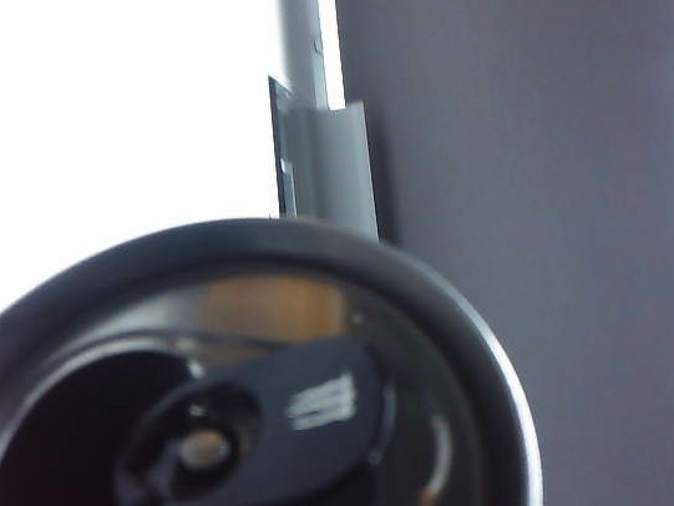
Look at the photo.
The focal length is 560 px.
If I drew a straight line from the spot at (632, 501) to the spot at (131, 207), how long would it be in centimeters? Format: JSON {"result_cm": 42.7}
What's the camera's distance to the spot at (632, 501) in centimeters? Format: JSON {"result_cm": 43.7}
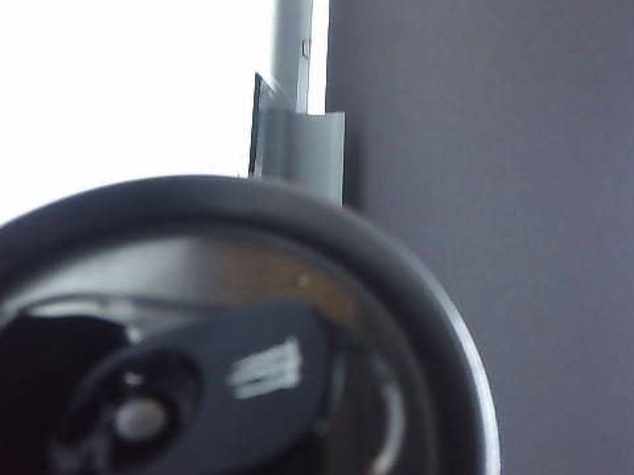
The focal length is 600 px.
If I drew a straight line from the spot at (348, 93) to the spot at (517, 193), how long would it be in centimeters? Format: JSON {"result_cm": 18.7}
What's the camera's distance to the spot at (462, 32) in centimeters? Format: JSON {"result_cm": 55.7}
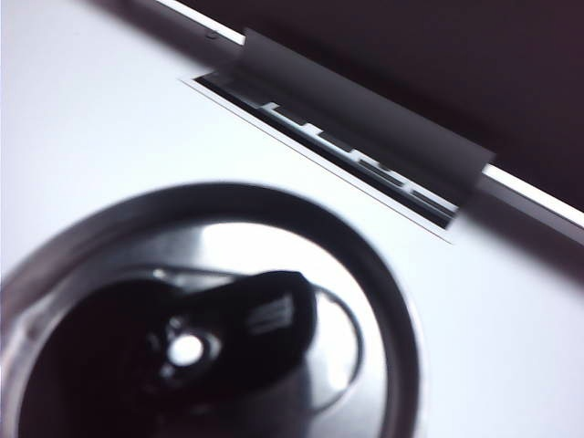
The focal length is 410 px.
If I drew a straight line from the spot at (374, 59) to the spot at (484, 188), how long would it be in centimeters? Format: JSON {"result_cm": 20.4}
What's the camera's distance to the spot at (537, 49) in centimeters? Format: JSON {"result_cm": 39.9}
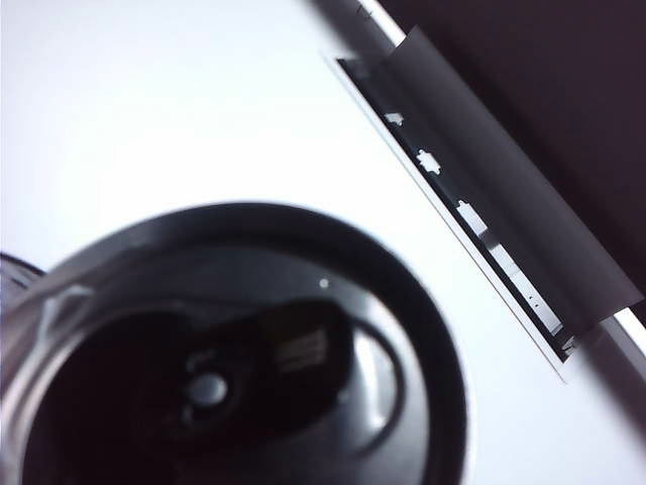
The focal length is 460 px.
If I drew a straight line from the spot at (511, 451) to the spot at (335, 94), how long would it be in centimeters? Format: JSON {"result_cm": 33.9}
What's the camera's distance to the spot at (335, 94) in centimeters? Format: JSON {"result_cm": 45.2}
